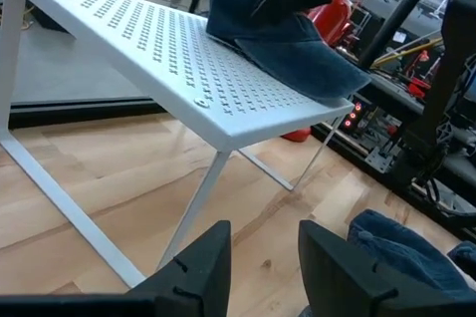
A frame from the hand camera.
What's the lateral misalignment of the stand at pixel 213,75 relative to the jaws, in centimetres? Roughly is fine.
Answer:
Roughly 3 cm to the left for the stand at pixel 213,75.
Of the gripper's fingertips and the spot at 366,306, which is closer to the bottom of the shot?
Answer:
The spot at 366,306 is closer to the bottom edge than the gripper's fingertips.
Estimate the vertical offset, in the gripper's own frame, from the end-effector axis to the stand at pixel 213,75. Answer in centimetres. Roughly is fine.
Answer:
The up/down move of the end effector in its own frame that lines it up with the stand at pixel 213,75 is 4 cm up.
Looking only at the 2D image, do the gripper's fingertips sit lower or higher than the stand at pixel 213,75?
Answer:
In the 2D image, the gripper's fingertips appear lower than the stand at pixel 213,75.
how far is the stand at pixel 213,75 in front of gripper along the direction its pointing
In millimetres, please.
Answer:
It's 149 mm.
